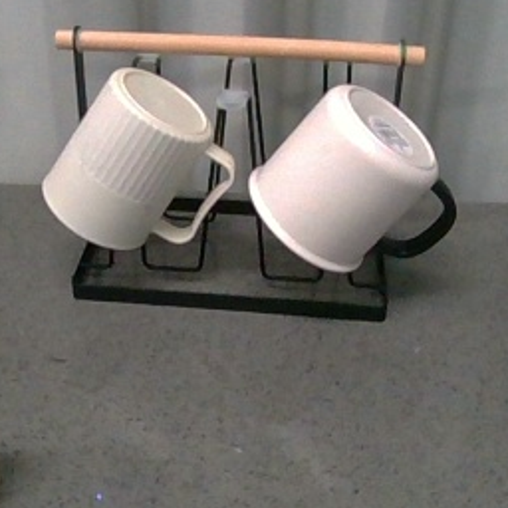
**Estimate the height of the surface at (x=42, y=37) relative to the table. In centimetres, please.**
14 cm

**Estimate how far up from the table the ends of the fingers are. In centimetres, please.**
28 cm

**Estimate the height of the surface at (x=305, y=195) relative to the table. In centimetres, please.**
11 cm

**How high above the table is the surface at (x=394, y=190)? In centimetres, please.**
12 cm

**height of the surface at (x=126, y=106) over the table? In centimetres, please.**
16 cm

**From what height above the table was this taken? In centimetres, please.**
35 cm

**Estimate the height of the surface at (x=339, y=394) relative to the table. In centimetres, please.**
0 cm

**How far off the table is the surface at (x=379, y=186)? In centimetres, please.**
12 cm

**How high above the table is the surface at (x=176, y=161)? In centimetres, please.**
12 cm

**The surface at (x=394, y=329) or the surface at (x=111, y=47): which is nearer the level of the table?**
the surface at (x=394, y=329)

